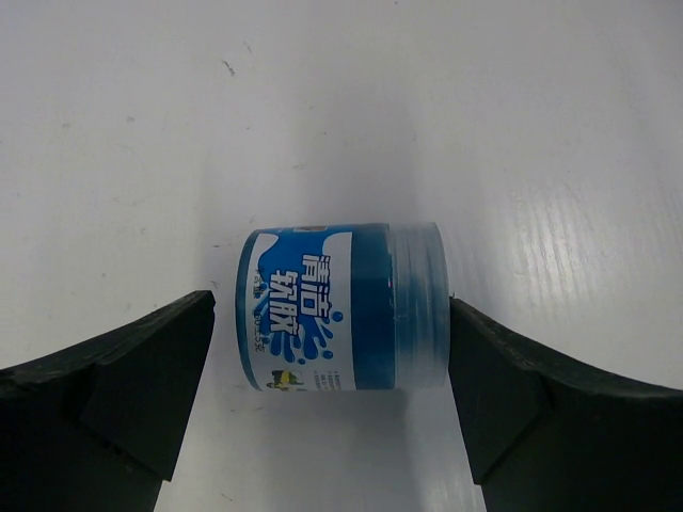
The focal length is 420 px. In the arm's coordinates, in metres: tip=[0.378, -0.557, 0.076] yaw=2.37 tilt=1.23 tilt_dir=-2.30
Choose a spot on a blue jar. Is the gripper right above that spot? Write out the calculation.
Blue jar: at (342, 310)
Going straight down, the gripper lands at: (324, 306)
Error right in the picture ≈ 0.008 m
Error up in the picture ≈ -0.006 m
Picture right, in the arm's axes = (cos(yaw), sin(yaw)) = (cos(2.37), sin(2.37)) = (-0.717, 0.697)
Picture up, in the arm's axes = (-sin(yaw), cos(yaw)) = (-0.697, -0.717)
Move = error right × picture right + error up × picture up = 0.008 × (-0.717, 0.697) + (-0.006) × (-0.697, -0.717) = (-0.002, 0.010) m
Goal = tip + move = (0.378, -0.557) + (-0.002, 0.010) = (0.376, -0.547) m
Distance to move = √((-0.002)² + 0.010²) = 0.010 m
Lined up (within 0.02 m)? 0.010 < 0.02, so yes
